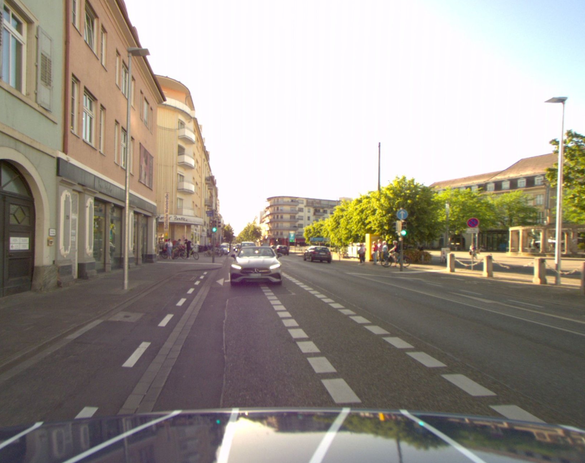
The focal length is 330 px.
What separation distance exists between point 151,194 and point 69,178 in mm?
10531

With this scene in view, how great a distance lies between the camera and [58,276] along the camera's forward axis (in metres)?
8.40

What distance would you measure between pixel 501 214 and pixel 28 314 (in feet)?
310

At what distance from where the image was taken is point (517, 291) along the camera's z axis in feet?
46.4

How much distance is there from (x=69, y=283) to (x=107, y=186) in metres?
4.60

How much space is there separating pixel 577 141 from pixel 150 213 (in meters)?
22.0

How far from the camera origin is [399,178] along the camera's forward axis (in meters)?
30.5

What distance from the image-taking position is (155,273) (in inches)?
576

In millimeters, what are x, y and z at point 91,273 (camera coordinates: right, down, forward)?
(-7265, 1508, 10669)

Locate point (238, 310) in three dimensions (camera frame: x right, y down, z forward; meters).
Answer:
(-1.39, 1.97, 8.04)

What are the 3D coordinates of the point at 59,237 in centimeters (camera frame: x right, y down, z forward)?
(-684, 18, 858)

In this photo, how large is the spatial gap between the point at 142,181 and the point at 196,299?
1100 centimetres

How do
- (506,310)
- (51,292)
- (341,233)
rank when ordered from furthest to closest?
1. (341,233)
2. (506,310)
3. (51,292)

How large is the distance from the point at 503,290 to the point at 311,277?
24.2 ft

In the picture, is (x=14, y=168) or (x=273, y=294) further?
(x=273, y=294)

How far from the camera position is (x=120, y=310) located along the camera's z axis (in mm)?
6969

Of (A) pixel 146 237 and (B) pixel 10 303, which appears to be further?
(A) pixel 146 237

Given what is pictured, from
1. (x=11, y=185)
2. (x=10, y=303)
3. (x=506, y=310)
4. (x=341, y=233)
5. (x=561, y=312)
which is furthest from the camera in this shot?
(x=341, y=233)

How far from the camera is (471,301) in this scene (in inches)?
439

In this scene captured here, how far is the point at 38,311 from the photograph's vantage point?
625 centimetres

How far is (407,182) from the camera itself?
1176 inches

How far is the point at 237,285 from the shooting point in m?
11.9

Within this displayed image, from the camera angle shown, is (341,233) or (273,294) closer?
(273,294)
